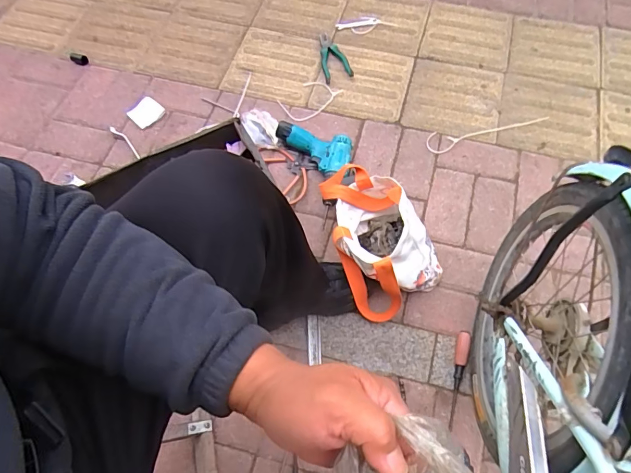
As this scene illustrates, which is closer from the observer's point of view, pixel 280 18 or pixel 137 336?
pixel 137 336

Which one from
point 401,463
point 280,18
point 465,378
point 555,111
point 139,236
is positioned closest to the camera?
point 401,463

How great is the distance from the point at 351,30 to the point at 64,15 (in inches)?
32.67

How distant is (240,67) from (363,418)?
1.05m

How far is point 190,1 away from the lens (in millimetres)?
1182

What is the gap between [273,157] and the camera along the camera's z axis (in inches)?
38.64

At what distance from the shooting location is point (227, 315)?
0.31 meters

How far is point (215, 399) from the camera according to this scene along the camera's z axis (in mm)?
294

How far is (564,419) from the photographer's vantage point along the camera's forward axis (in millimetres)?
377

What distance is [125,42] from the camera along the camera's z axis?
3.788 feet

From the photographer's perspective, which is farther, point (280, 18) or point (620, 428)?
point (280, 18)

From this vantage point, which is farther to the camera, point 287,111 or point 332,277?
point 287,111

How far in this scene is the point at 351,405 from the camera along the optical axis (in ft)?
0.80

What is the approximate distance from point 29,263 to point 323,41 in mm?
987

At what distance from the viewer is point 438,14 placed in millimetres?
1092

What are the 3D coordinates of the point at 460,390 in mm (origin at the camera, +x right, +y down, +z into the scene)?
(282, 298, 747)

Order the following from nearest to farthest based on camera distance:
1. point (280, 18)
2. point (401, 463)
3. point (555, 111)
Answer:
1. point (401, 463)
2. point (555, 111)
3. point (280, 18)

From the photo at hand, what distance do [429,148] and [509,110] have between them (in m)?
0.23

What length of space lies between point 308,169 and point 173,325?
0.70 meters

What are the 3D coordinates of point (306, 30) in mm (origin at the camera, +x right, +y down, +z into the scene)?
(-22, -573, 1114)

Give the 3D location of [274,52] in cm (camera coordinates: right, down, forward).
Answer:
(-10.7, -50.6, 110.9)

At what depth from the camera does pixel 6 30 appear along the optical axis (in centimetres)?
121.3

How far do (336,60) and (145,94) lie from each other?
19.86 inches
